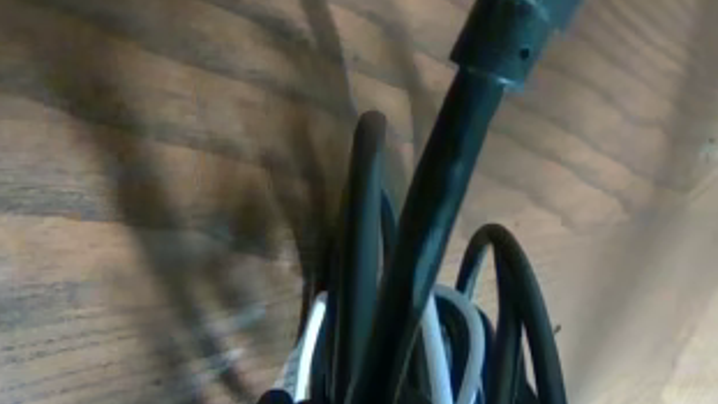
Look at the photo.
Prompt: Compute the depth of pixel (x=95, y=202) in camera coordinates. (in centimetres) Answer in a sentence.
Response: The distance from the camera to pixel (x=95, y=202) is 11.6 centimetres.

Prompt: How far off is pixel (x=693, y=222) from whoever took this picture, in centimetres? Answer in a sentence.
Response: The estimated depth of pixel (x=693, y=222) from the camera is 59.3 centimetres.

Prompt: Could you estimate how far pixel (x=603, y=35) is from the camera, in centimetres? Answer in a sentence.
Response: The depth of pixel (x=603, y=35) is 25.9 centimetres.

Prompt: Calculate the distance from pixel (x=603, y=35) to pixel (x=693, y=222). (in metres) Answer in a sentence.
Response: Measured point to point, pixel (x=603, y=35) and pixel (x=693, y=222) are 0.385 metres apart.

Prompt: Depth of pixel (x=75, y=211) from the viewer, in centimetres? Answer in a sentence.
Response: Pixel (x=75, y=211) lies at roughly 11.4 centimetres from the camera.

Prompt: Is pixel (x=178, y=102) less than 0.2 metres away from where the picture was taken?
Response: yes

